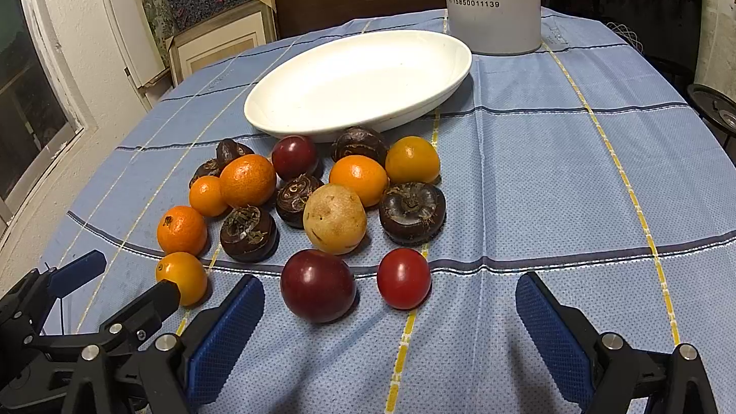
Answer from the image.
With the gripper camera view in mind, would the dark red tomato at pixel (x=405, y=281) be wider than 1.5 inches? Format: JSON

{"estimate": false}

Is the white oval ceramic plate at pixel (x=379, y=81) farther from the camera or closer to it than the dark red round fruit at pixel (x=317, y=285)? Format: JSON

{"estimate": "farther"}

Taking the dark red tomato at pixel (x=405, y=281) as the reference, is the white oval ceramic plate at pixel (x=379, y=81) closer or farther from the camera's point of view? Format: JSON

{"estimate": "farther"}

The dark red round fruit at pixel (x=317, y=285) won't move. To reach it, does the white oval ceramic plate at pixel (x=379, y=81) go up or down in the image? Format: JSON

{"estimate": "down"}

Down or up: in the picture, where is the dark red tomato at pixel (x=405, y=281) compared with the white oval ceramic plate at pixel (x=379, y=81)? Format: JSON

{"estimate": "down"}

